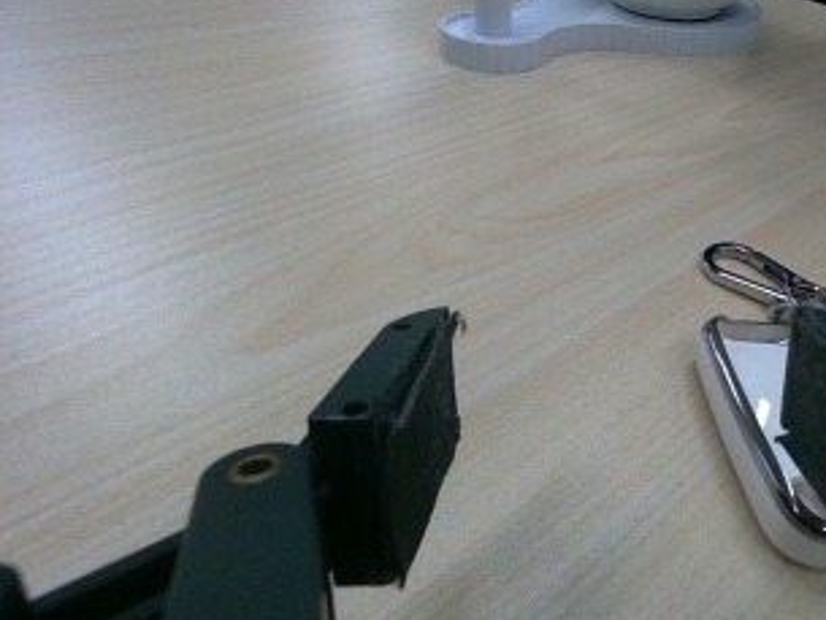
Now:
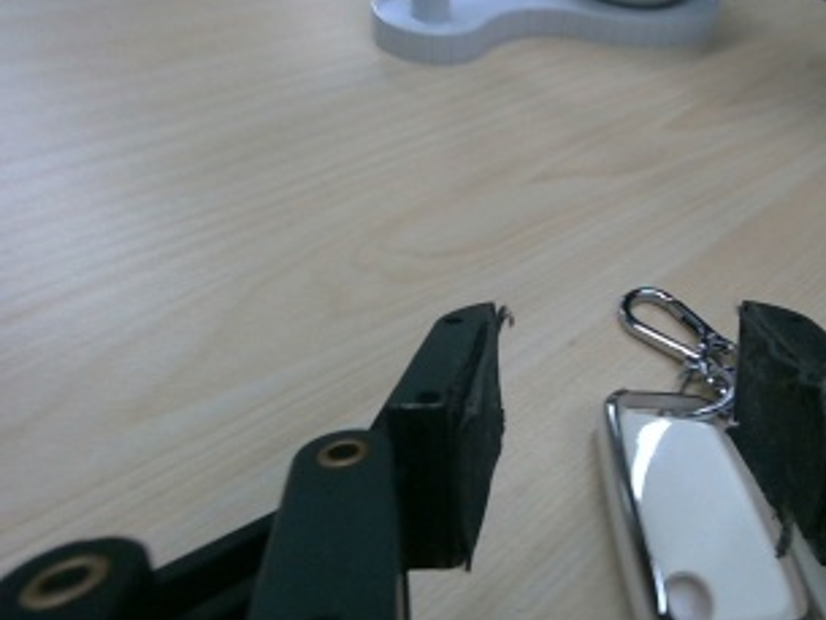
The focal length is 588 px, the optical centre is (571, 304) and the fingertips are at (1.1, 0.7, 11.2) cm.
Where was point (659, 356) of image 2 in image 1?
[746, 300]
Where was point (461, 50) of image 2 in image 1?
[523, 60]
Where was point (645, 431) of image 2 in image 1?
[747, 355]
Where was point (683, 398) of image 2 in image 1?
[778, 327]
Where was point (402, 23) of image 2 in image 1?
[468, 37]
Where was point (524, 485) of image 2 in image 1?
[628, 409]
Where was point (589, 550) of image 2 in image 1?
[700, 467]
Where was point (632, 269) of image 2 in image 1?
[708, 230]
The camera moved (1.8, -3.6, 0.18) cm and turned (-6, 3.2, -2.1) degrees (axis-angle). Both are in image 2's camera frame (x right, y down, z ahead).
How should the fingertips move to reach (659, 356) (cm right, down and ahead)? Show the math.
Same point in image 1: (746, 300)
Lens distortion: small
With the camera's turn undone = (746, 300) rotated by (6, -3.2, 2.1) degrees = (713, 244)
Shift in y = 244 - 356 = -112 px
Pixels from centre = 244 - 304 = -60 px
Depth = (focal length · move down - pixels from centre · move ahead) / shift = (588 · (-3.6) - (-60) · 0.18) / (-112) = (-2116.8 - (-10.8)) / (-112) = -2106 / (-112) = 18.8 cm
Right of the camera = (x - centre x) · depth / focal length = (659 - 571) · 18.8 / 588 = 2.8 cm
Down from the camera = (y - centre y) · depth / focal length = (356 - 304) · 18.8 / 588 = 1.7 cm
From the fingertips = (right, down, depth) - fingertips = (2.8, 1.7, 18.8) - (1.1, 0.7, 11.2) = (1.7, 1.0, 7.6) cm
If I closed now, would that point be between the fingertips? no
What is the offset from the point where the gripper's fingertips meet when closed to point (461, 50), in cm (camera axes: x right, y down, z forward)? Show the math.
Same point in image 1: (523, 60)
Lens distortion: small
With the camera's turn undone = (523, 60) rotated by (6, -3.2, 2.1) degrees = (497, -20)
Shift in y = -20 - 50 = -70 px
Pixels from centre = -20 - 304 = -324 px
Depth = (focal length · move down - pixels from centre · move ahead) / shift = (588 · (-3.6) - (-324) · 0.18) / (-70) = (-2116.8 - (-58.32)) / (-70) = -2058.48 / (-70) = 29.4 cm
Right of the camera = (x - centre x) · depth / focal length = (461 - 571) · 29.4 / 588 = -5.5 cm
Down from the camera = (y - centre y) · depth / focal length = (50 - 304) · 29.4 / 588 = -12.7 cm
From the fingertips = (right, down, depth) - fingertips = (-5.5, -12.7, 29.4) - (1.1, 0.7, 11.2) = (-6.6, -13.4, 18.2) cm
If I closed now, would that point be between the fingertips? no
